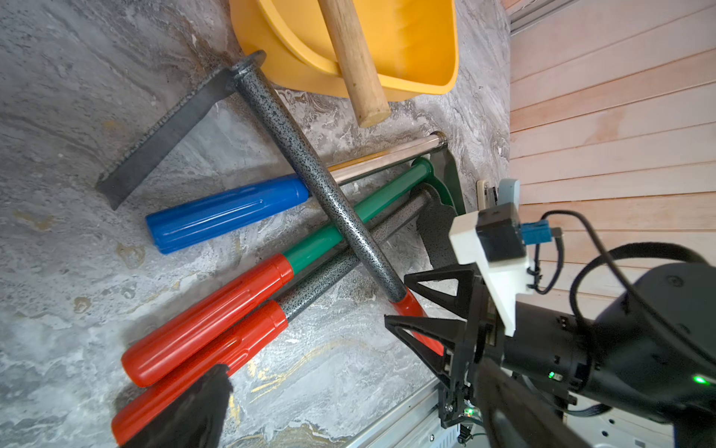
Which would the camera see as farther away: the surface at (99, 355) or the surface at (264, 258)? The surface at (264, 258)
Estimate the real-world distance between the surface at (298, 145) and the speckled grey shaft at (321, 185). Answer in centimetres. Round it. Around 3 cm
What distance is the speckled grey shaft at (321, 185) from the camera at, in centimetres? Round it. Around 20 cm
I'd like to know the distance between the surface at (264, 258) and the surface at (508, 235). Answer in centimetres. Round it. Around 19 cm
